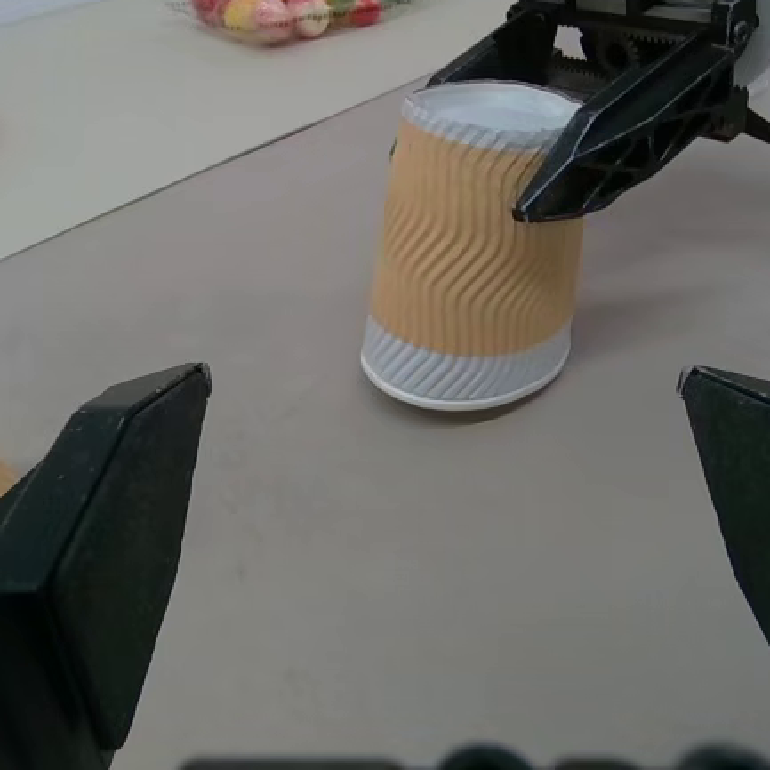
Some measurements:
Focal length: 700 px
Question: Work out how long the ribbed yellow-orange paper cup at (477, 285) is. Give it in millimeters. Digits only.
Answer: 101

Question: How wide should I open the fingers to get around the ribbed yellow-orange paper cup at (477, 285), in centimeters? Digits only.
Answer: 6.0

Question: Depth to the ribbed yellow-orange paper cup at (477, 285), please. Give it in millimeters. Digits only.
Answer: 203

